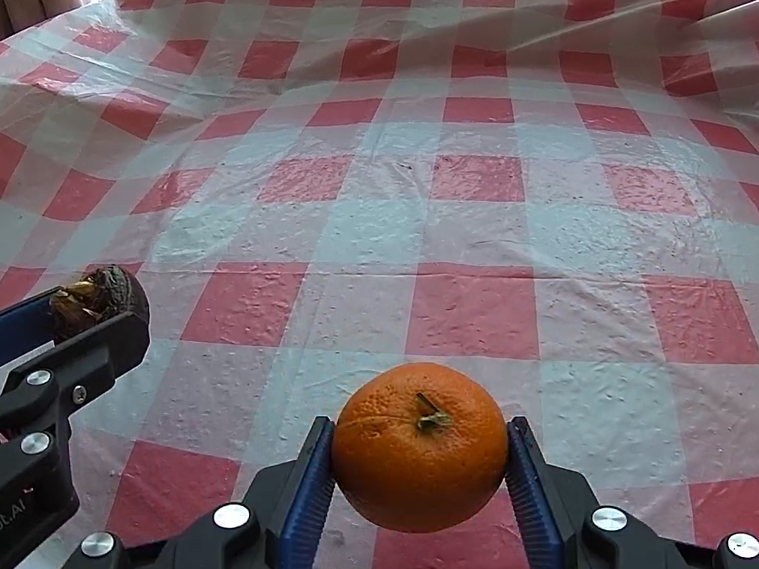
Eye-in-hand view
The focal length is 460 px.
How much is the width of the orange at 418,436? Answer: Roughly 0.041 m.
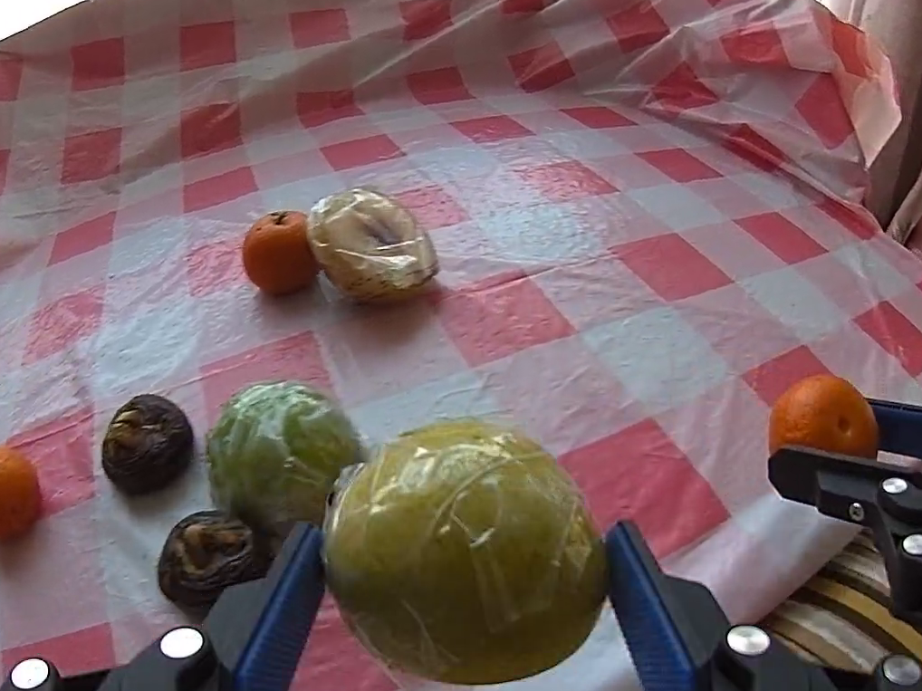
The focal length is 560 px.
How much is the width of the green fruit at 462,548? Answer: Roughly 0.053 m.
